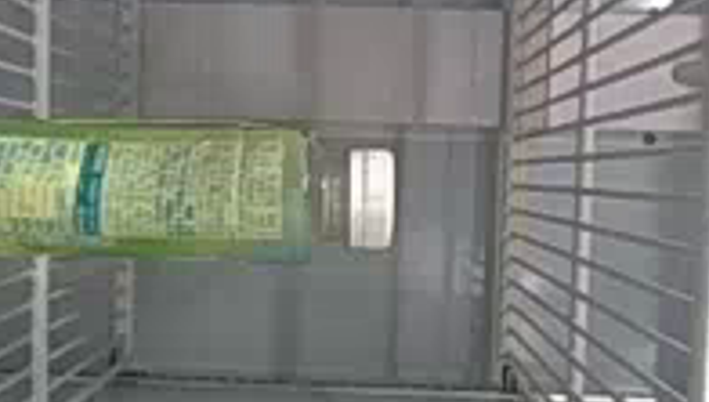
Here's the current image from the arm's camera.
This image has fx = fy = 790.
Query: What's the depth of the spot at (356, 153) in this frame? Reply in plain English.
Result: Roughly 313 mm.
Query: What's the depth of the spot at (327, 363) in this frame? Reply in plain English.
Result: Roughly 597 mm.
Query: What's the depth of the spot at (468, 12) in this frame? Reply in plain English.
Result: Roughly 565 mm.
